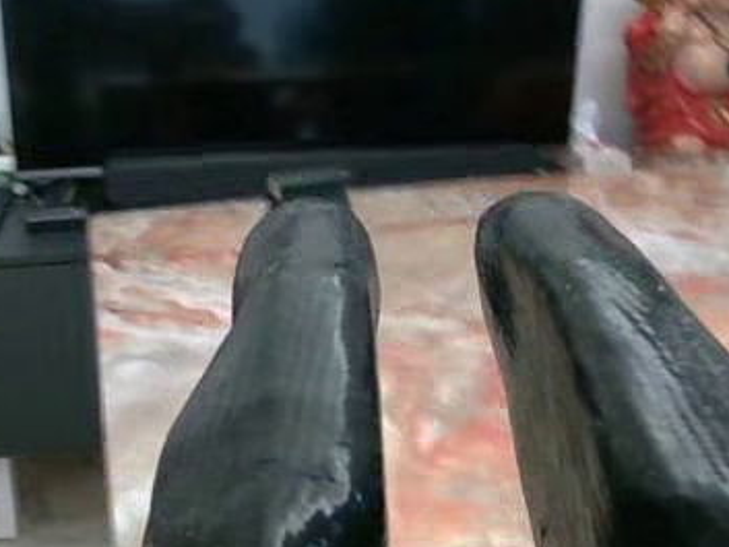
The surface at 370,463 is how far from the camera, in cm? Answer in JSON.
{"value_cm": 6.0}
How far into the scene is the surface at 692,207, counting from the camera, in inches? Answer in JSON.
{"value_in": 35.4}
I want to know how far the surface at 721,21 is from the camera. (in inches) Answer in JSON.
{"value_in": 64.9}
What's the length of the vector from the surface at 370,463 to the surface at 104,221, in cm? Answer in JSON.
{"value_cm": 82.2}
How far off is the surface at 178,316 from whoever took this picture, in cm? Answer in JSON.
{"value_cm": 60.5}
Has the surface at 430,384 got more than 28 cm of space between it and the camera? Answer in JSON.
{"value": true}
